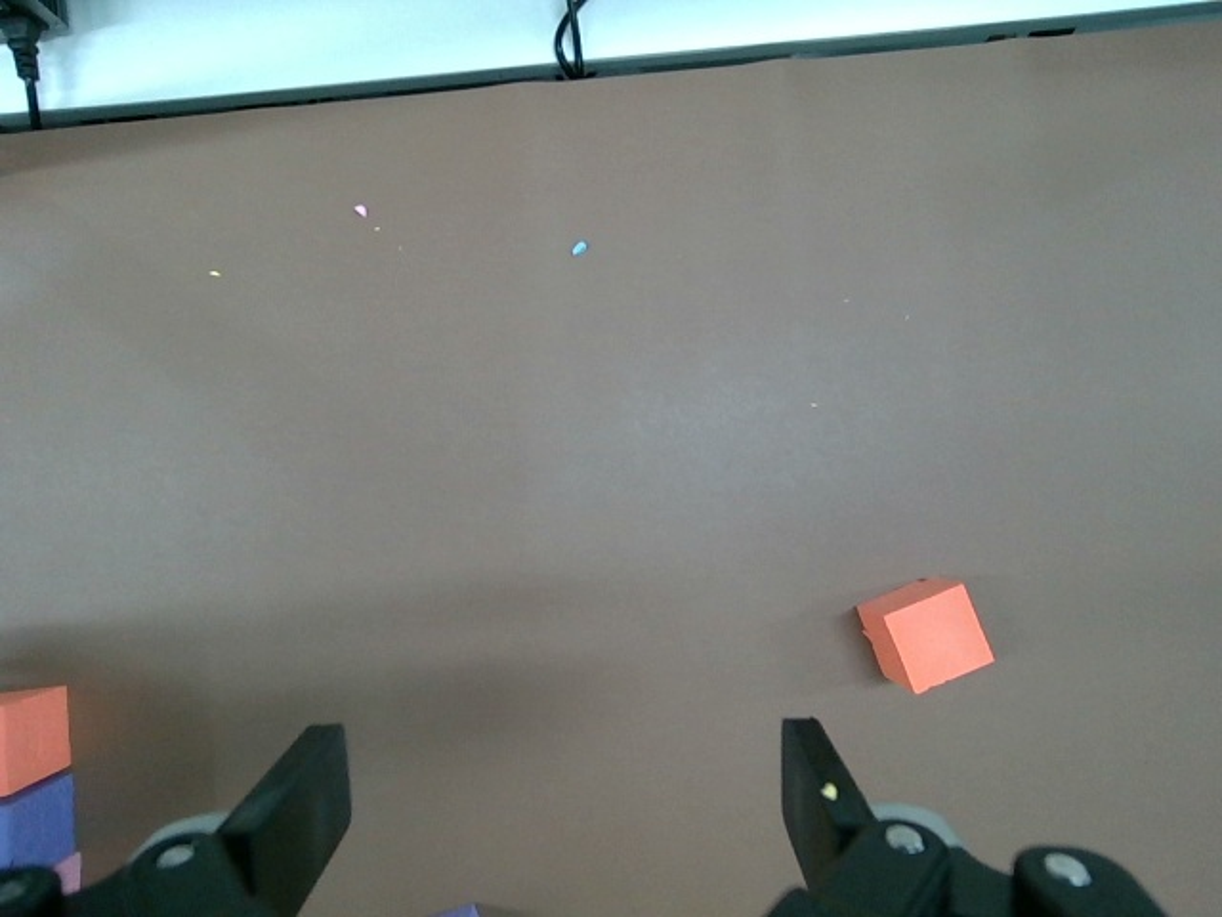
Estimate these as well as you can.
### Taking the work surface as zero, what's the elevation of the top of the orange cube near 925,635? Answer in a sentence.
The top of the orange cube near 925,635 is 6.1 centimeters above the work surface.

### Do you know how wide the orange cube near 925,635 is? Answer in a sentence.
A gripper closing on the orange cube near 925,635 needs an opening of about 7.3 centimeters.

